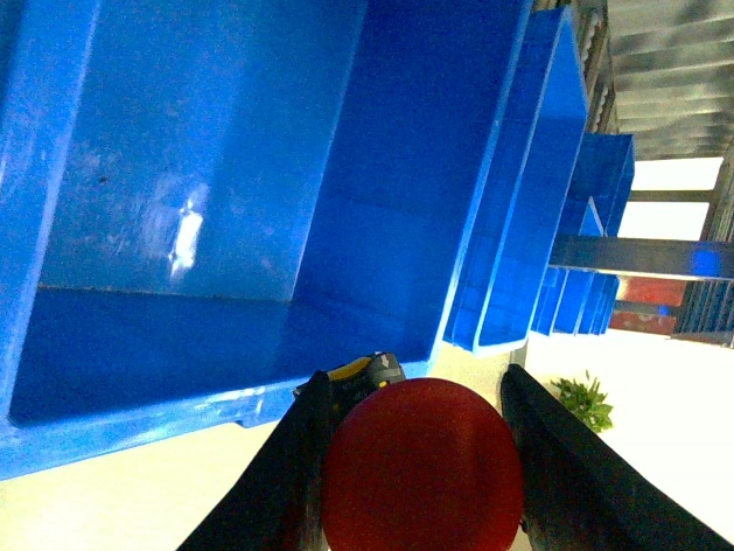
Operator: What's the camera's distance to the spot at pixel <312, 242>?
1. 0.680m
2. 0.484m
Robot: 2. 0.484m
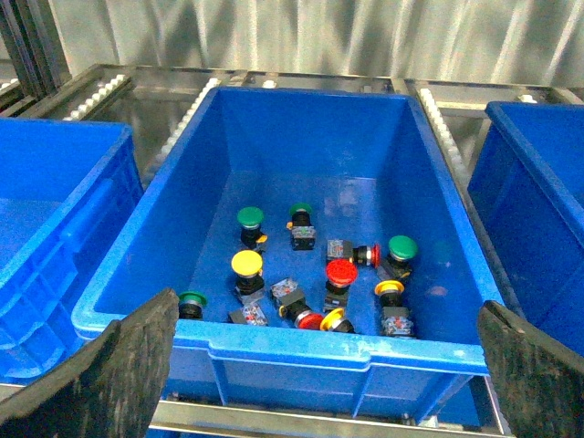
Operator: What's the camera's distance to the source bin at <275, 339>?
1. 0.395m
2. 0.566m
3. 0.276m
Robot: 3. 0.276m
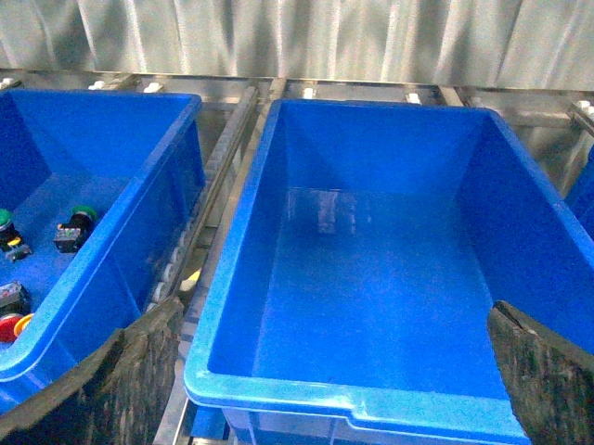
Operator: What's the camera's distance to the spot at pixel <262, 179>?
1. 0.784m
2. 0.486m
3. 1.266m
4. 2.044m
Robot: 2. 0.486m
